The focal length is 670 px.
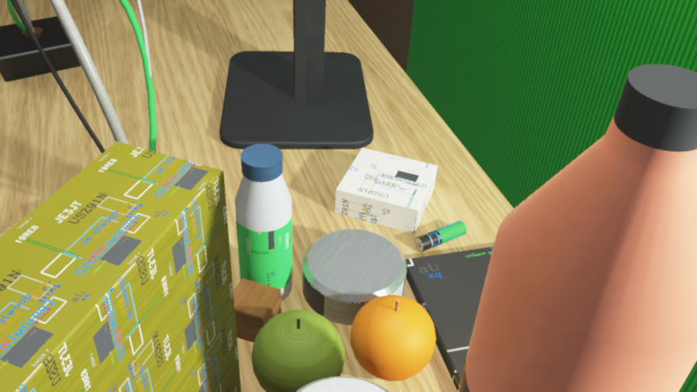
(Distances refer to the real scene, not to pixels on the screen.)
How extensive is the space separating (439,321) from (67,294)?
1.124 ft

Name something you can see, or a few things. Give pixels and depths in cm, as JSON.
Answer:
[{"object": "battery", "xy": [440, 236], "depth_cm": 61.0}, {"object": "bottle", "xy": [264, 219], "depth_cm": 49.4}, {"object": "box", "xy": [386, 190], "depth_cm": 63.1}, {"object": "can", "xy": [351, 273], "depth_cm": 53.5}]

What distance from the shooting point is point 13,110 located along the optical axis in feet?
2.50

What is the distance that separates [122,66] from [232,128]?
221mm

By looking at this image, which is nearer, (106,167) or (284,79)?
(106,167)

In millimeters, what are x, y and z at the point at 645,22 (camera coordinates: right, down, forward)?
(413, -242, 939)

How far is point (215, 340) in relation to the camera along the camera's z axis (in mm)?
346

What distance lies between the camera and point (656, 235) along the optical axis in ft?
0.74

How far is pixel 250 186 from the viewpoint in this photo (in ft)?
1.59

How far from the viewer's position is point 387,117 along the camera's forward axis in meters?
0.79

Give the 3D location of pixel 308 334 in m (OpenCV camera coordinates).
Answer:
(-0.027, 0.093, 0.452)

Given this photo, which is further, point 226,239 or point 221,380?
point 221,380

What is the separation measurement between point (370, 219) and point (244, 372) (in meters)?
0.20

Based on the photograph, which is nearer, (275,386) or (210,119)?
(275,386)

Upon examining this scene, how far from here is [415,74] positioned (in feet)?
5.72

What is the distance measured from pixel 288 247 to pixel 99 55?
50.0 centimetres

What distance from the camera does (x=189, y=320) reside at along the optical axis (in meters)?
0.31

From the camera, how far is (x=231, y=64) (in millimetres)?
854
